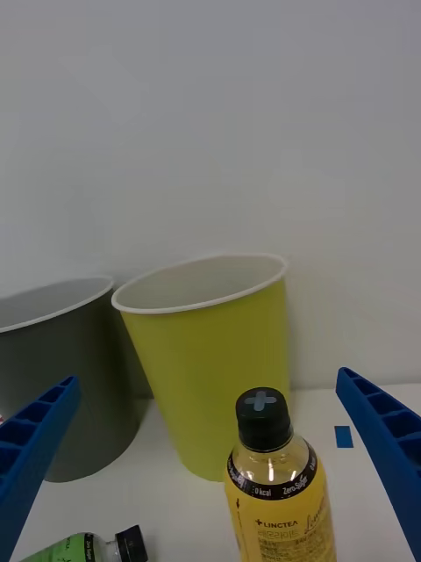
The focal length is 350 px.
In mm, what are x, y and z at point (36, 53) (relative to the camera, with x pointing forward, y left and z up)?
(434, 220, 291)

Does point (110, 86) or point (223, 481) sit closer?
point (223, 481)

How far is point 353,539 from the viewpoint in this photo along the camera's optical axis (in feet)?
1.022

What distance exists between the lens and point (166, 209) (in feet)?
1.556

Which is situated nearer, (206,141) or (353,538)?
(353,538)

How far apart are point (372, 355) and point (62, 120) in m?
0.542

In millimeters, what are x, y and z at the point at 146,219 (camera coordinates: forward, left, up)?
(484, 88, 88)

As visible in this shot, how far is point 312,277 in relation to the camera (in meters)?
0.474

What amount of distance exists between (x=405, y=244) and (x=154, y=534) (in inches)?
17.52

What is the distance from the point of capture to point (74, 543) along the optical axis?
292mm

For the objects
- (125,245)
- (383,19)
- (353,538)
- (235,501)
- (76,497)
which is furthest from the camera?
(125,245)

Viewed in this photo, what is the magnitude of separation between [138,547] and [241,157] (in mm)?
428

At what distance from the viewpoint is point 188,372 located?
34.8 cm

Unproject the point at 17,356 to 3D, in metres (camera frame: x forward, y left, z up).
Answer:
(0.374, 0.210, -0.082)

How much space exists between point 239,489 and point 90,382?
10.98 inches

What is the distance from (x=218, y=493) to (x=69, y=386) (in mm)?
329

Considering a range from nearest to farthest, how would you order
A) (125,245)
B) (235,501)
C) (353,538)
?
(235,501), (353,538), (125,245)

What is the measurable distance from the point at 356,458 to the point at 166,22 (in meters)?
0.553

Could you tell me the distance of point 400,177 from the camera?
1.353 feet

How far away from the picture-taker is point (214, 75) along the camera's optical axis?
40.8cm

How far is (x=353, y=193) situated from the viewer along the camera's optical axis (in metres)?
0.427

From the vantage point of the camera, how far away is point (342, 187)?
42.7cm

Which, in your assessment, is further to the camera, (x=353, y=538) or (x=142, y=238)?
(x=142, y=238)
